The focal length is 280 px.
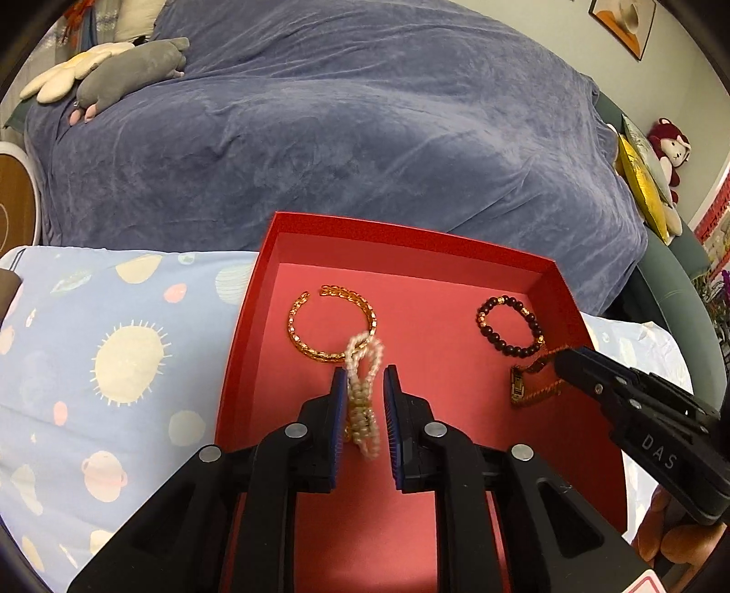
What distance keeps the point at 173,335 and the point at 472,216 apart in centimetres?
63.0

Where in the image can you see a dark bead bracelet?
(507, 349)

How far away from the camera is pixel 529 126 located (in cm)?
71.3

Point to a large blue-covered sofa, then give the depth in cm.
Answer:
(365,136), 49.7 cm

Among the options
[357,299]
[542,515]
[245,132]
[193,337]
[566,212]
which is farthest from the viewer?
[566,212]

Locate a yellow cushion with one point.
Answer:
(639, 182)

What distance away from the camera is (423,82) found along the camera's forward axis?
25.93 inches

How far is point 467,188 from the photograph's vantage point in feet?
1.86

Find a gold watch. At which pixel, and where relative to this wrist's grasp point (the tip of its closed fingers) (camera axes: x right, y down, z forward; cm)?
(519, 389), offset (11.5, 2.7, 5.4)

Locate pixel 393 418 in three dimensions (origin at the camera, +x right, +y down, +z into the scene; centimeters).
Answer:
(0.9, 3.6, 8.6)

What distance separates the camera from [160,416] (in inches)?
4.96

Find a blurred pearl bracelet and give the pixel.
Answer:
(360, 392)

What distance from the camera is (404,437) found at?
0.07m

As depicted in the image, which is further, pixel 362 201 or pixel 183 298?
pixel 362 201

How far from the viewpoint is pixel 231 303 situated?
18.3 cm

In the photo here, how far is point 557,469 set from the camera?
5.97 inches

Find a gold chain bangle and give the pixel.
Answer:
(319, 353)

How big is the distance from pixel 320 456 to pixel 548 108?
4.192 feet

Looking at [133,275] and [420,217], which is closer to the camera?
[133,275]

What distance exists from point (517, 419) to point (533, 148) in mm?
818

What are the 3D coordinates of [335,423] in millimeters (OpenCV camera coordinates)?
(-10, 37, 84)

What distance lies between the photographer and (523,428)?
17.0cm

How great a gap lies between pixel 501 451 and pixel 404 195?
577mm
